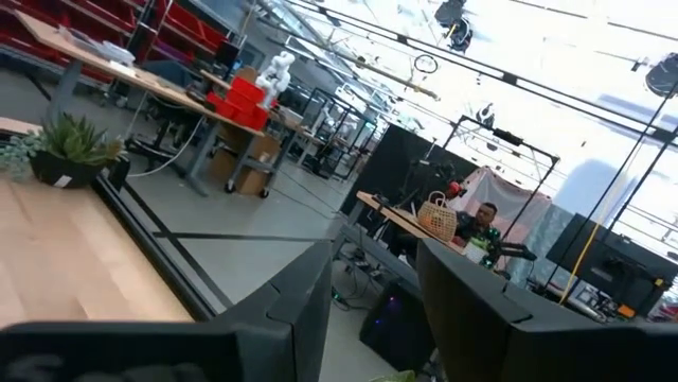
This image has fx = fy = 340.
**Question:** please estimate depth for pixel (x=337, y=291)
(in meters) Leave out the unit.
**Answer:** 2.8

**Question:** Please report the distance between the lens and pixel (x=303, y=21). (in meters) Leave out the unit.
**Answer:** 5.0

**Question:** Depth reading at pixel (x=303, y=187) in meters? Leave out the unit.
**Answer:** 5.5

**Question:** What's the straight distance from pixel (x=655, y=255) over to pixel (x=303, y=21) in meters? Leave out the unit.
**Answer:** 4.8

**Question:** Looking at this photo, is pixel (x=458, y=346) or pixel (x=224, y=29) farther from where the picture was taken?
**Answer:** pixel (x=224, y=29)

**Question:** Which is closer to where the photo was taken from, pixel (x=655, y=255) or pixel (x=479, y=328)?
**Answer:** pixel (x=479, y=328)

